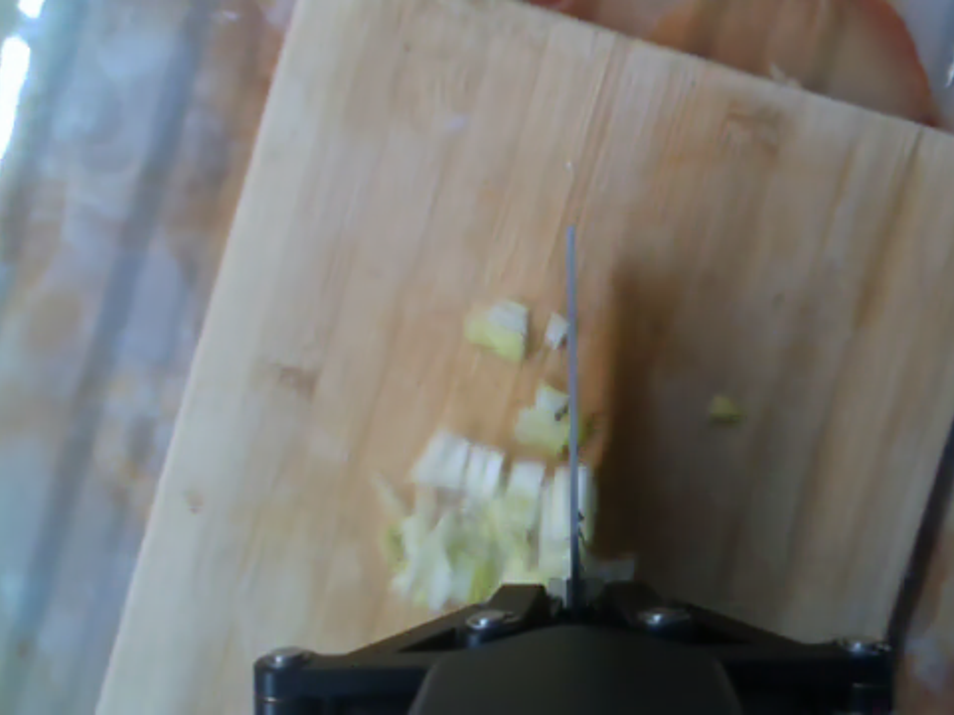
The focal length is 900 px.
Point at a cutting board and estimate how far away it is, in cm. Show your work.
Location: (795, 225)
Opposite edges: (206, 328), (915, 529)
Size in pixels = √((915 − 206)² + (529 − 328)²) = 737 px
Physical size ≈ 23.4 cm
Distance from the camera = focal length × physical size / size in pixels = 900 × 23.4 / 737 = 28.6 cm
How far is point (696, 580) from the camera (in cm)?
29.0
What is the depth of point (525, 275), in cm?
28.2
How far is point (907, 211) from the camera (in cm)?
28.3
